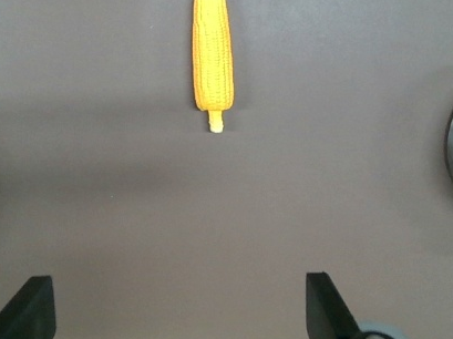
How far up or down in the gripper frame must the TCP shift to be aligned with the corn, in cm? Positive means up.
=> 7.7
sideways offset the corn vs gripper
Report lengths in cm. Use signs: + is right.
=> 1.8
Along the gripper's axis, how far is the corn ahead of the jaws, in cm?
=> 37.3
